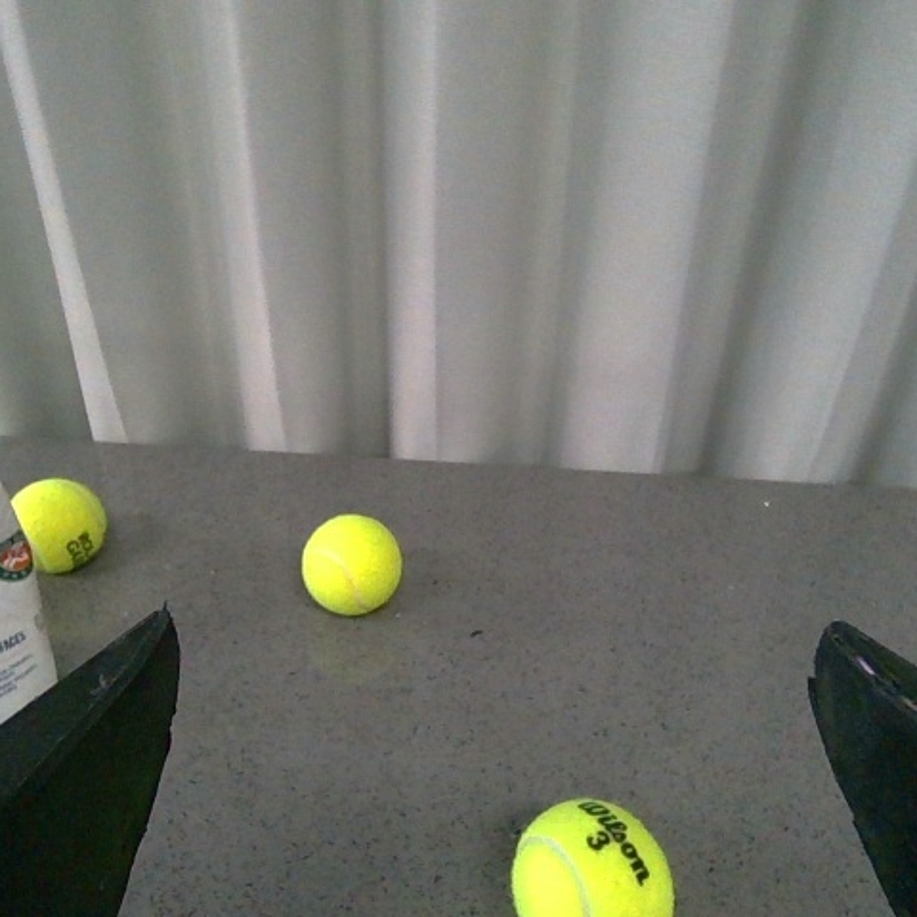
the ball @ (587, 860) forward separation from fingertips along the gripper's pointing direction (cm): 11.0
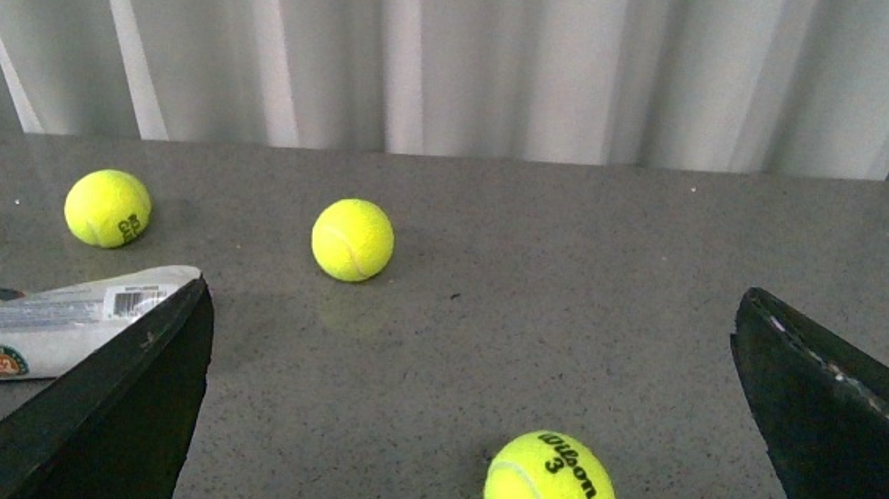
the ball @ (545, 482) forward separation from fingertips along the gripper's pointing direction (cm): 11.1
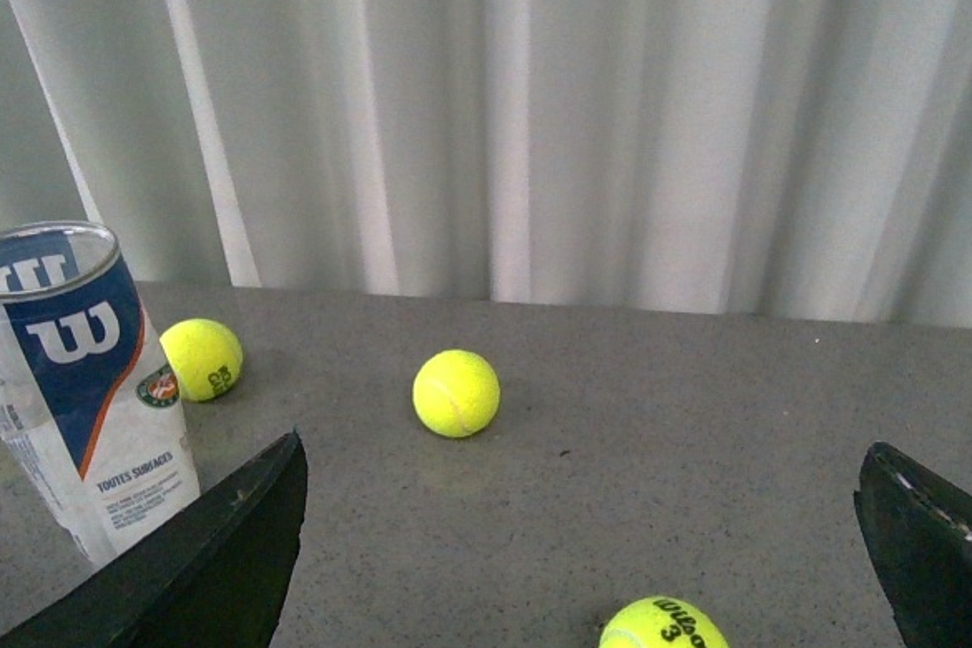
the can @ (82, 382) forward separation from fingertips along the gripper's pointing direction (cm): 17.7
